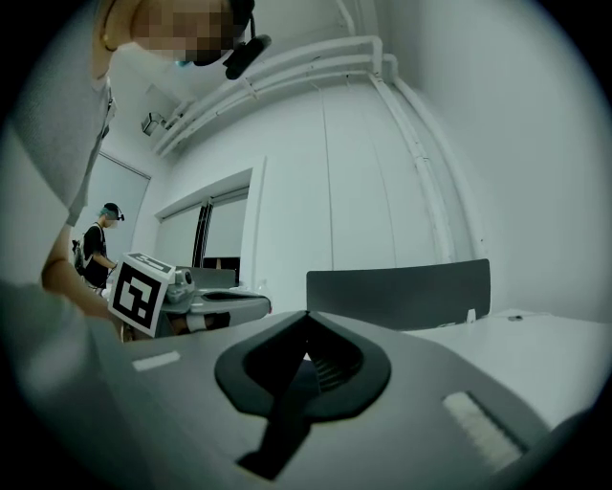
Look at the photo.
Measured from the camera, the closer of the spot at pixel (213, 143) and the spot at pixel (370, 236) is the spot at pixel (370, 236).
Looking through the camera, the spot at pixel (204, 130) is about 1.74m away.
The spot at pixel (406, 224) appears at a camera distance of 0.62m.
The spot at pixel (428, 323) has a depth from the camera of 0.42m.
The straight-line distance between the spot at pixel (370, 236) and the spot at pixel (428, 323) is 0.46m.
